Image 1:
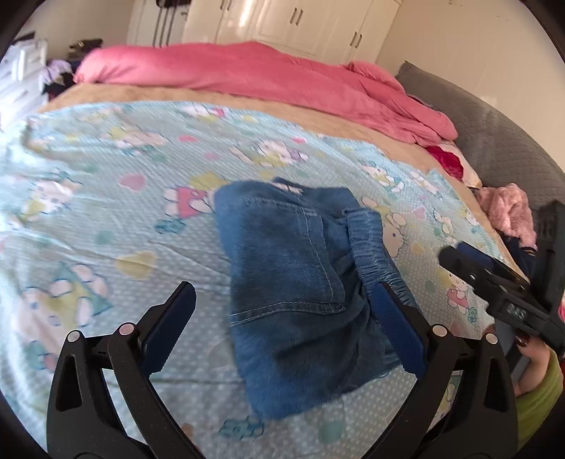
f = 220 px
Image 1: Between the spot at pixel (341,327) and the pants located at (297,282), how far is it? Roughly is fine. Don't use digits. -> forty millimetres
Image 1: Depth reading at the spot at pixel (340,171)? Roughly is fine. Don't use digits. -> three hundred seventy millimetres
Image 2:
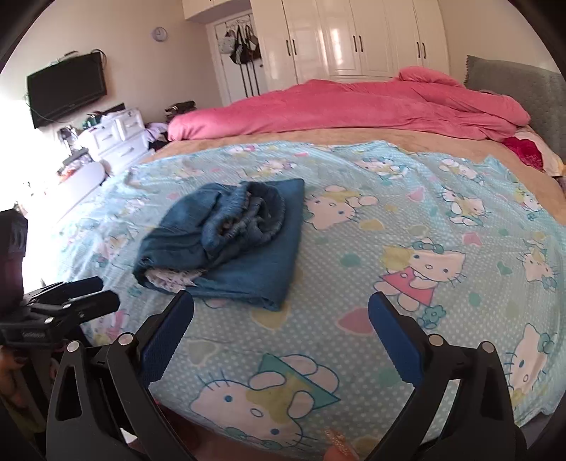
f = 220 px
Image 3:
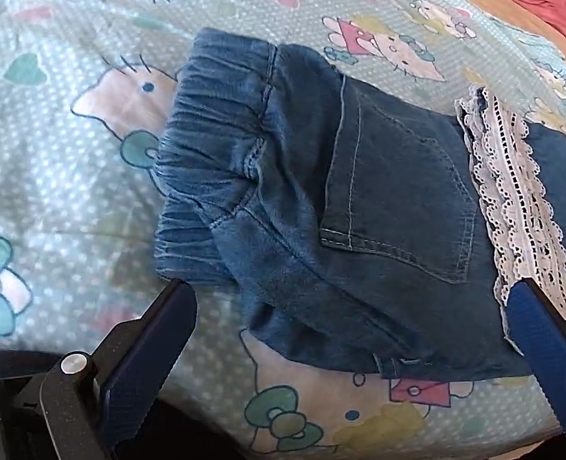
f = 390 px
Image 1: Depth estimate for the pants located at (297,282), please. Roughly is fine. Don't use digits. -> one hundred thirty-four millimetres
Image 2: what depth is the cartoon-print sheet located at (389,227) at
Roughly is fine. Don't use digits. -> two hundred fifty-one millimetres
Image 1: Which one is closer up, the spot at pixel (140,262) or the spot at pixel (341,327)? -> the spot at pixel (341,327)
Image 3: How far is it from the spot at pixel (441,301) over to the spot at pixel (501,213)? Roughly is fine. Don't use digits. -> eighty-seven millimetres
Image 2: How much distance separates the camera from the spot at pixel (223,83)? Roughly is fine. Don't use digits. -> two thousand eight hundred fifty-three millimetres
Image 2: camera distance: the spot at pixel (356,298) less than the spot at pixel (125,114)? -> yes
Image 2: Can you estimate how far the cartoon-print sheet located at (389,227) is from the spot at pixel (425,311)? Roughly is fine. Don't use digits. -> one hundred twenty-seven millimetres
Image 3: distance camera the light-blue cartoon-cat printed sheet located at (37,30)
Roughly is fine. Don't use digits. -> one hundred eighty-seven millimetres
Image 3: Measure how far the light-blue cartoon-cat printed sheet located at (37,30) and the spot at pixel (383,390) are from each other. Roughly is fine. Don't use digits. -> two hundred ninety millimetres
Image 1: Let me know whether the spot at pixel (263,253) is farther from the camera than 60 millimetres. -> yes
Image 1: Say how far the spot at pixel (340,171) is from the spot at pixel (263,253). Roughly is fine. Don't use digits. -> two hundred eighty-one millimetres
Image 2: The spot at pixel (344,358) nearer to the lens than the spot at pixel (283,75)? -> yes
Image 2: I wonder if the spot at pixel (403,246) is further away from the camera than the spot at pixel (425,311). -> yes
